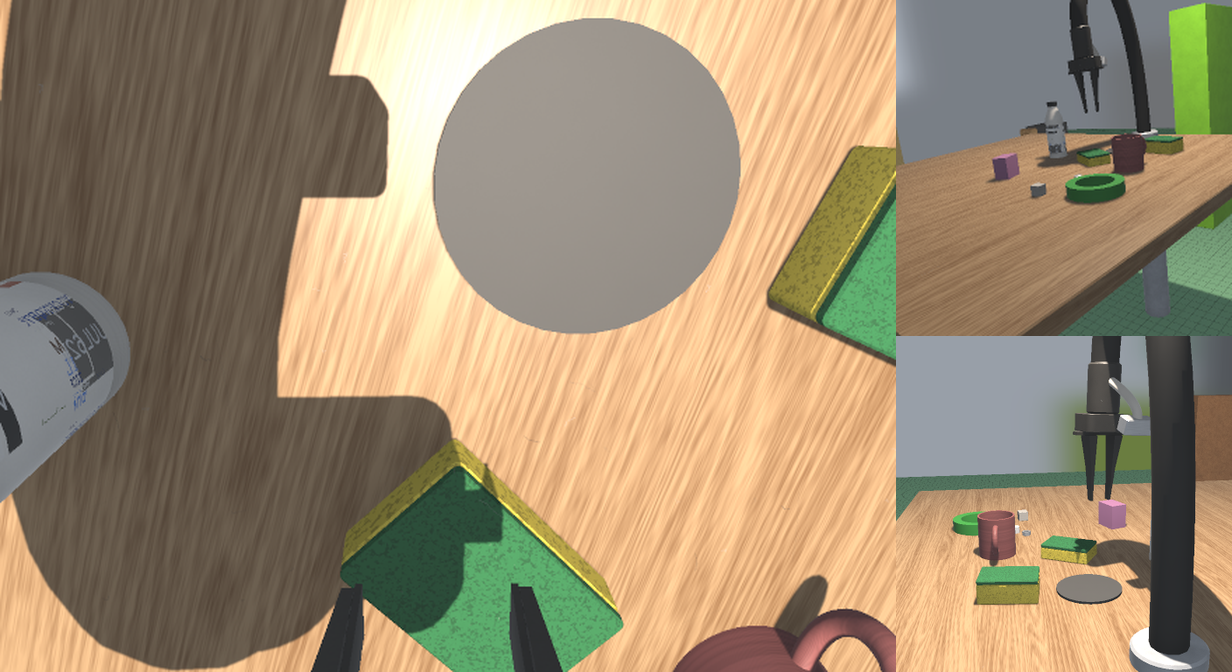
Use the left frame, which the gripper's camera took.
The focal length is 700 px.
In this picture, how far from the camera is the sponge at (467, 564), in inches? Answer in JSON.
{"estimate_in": 9.8}
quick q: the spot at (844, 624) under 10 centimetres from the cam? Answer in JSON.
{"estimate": false}
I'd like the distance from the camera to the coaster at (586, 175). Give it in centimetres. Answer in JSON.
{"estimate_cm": 23.4}
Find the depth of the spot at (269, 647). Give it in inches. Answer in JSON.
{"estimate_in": 11.3}
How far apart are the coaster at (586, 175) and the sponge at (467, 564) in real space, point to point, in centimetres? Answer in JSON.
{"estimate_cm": 14.0}
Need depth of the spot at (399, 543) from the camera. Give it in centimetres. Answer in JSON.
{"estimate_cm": 24.4}
